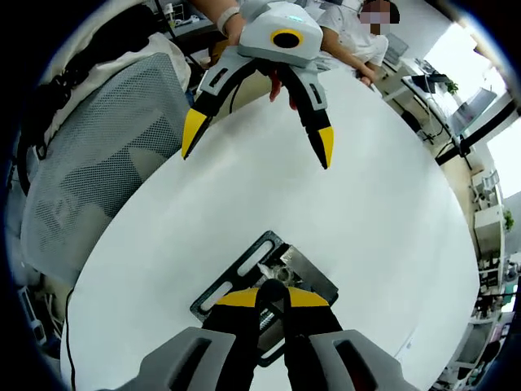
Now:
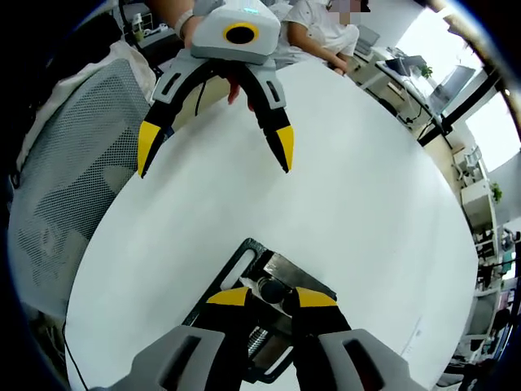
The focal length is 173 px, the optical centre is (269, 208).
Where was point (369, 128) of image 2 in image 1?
[389, 141]
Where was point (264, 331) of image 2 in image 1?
[271, 314]
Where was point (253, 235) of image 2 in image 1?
[273, 228]
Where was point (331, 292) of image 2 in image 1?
[334, 287]
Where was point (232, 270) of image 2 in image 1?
[250, 256]
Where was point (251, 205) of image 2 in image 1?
[274, 201]
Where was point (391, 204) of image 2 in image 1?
[400, 217]
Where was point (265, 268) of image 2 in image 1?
[281, 258]
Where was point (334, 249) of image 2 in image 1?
[343, 250]
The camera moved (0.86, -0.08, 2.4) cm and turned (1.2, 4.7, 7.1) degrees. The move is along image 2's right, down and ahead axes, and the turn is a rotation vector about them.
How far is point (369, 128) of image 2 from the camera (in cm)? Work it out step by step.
Match in image 1: (389, 141)
Lens distortion: too large to triangulate
Estimated depth ≈ 30.7 cm
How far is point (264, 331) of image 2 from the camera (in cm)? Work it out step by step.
Match in image 1: (271, 314)
Lens distortion: too large to triangulate
Estimated depth ≈ 13.6 cm
